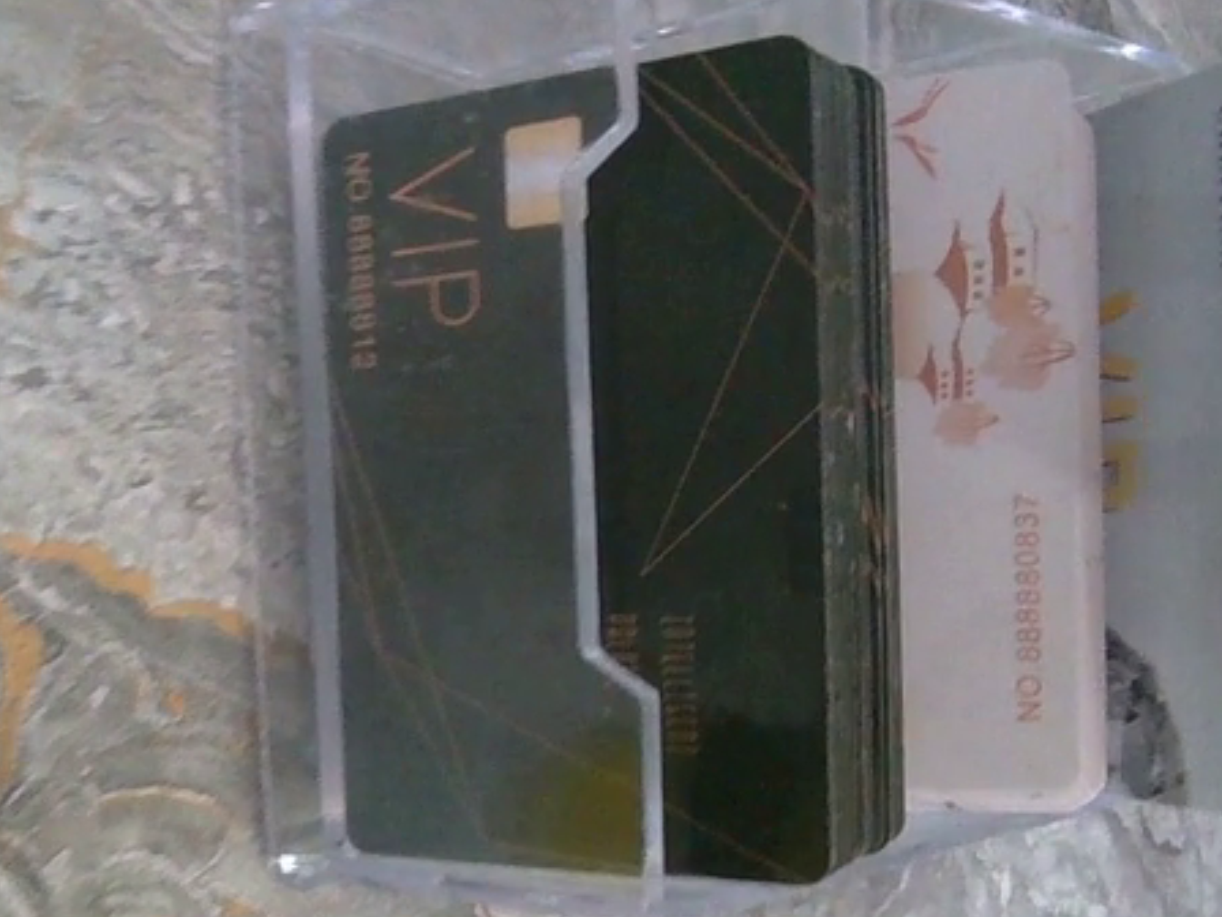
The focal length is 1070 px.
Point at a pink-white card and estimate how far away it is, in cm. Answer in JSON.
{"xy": [1005, 424], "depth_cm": 12.9}
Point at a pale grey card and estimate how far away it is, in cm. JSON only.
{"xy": [1196, 451], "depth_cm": 13.1}
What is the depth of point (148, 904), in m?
0.121
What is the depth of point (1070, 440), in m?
0.130
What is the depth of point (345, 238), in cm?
12.4
